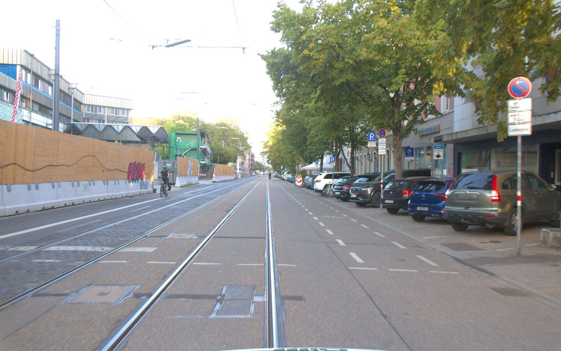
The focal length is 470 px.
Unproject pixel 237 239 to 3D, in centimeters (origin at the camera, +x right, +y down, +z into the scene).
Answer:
(-109, 148, 1091)

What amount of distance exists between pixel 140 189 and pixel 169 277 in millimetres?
26660

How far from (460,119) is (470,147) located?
214cm

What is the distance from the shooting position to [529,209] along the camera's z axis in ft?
41.8

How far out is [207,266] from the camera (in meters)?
7.81

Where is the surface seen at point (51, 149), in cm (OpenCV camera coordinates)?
(-934, -89, 1885)

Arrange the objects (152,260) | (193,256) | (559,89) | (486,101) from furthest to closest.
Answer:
(486,101) > (559,89) > (193,256) > (152,260)

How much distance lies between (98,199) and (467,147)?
19535 mm

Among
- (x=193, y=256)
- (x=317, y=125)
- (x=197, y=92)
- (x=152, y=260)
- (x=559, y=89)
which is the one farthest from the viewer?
(x=197, y=92)

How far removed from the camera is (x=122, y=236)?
1134 centimetres

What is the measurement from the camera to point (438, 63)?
1604cm

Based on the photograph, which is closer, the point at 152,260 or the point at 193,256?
the point at 152,260

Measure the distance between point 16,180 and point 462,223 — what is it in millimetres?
14528

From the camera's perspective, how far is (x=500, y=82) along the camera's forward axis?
12.3 metres

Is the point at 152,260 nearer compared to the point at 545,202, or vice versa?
the point at 152,260

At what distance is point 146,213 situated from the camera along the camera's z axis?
17.3 m

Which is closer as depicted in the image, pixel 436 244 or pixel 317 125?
pixel 436 244

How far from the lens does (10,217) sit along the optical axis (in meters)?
15.6

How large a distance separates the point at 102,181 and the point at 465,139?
18830 millimetres

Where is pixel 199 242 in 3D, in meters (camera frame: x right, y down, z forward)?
(-1.89, 1.46, 10.37)

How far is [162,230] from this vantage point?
490 inches

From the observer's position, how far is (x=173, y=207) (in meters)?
20.3

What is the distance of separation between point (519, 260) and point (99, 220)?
37.9ft
